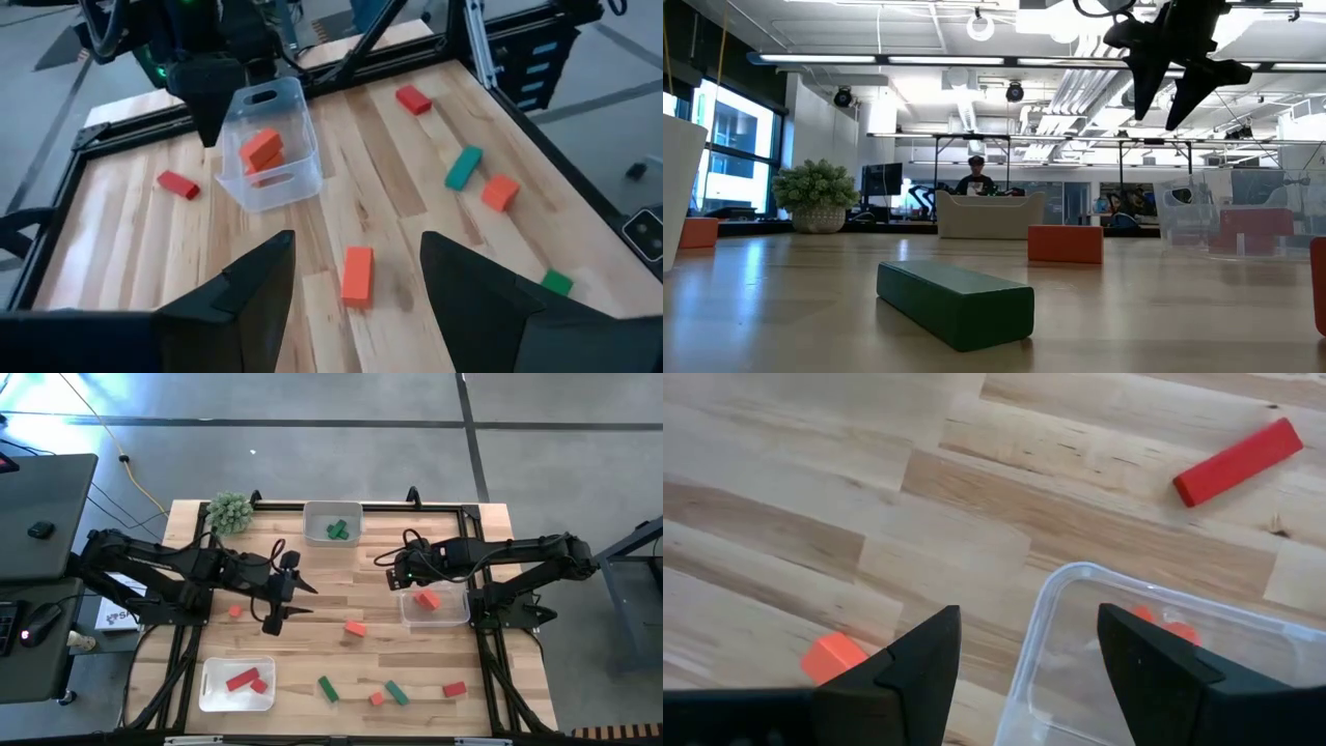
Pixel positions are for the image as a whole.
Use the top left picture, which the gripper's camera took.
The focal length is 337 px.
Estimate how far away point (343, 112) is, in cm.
59.0
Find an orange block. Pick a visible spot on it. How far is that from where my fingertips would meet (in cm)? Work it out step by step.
Where the fingertips would meet: at (364, 248), depth ≈ 11.0 cm
Orange block: at (358, 273), depth ≈ 36.6 cm
Ahead = object depth - fingertip depth = 36.6 - 11.0 = 25.6 cm
Right of the fingertips ≈ 1.6 cm
Down from the fingertips ≈ 7.3 cm
Total distance = sqrt(ahead^2 + right^2 + down^2) = sqrt(25.6^2 + 1.6^2 + 7.3^2) = 26.7 cm
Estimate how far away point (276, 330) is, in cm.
8.0
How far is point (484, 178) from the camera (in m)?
0.451
